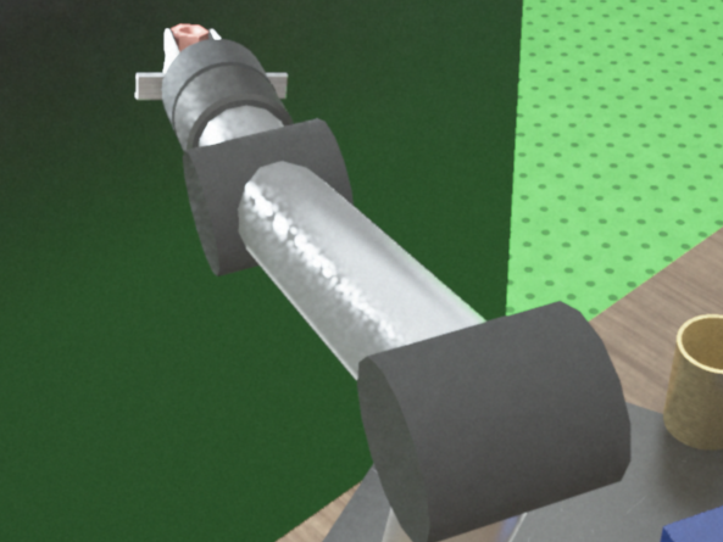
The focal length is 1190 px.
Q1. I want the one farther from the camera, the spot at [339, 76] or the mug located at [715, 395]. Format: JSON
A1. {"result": "spot at [339, 76]"}

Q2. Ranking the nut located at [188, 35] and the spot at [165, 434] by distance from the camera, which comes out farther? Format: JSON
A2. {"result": "spot at [165, 434]"}

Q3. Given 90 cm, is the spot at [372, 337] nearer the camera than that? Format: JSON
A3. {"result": true}

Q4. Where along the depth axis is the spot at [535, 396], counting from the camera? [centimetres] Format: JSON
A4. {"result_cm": 43.8}

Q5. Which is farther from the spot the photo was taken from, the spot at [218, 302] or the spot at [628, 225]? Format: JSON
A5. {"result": "spot at [628, 225]"}

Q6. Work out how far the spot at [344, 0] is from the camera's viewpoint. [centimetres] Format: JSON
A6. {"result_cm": 116.4}

